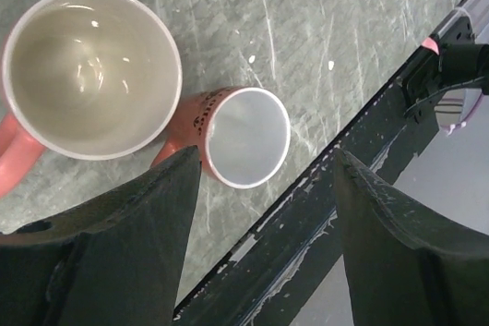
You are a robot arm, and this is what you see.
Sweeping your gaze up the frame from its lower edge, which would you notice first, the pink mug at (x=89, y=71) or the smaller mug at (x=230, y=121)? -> the smaller mug
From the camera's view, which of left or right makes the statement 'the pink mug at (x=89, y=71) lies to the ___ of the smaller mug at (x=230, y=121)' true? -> left
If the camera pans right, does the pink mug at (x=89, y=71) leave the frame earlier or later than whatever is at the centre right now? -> earlier
